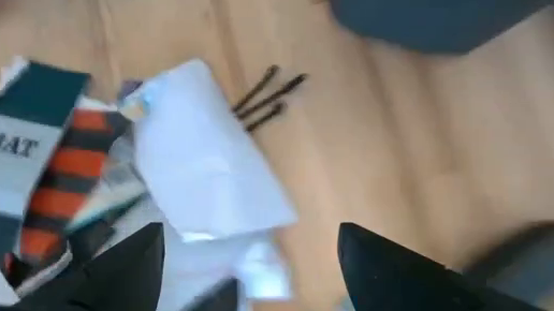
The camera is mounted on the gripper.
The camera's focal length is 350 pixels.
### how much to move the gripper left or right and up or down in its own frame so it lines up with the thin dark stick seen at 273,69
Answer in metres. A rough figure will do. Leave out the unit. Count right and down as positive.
0.03, -0.04

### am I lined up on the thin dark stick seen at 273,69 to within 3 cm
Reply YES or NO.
NO

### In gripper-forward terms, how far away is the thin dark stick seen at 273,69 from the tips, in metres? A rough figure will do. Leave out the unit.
0.21

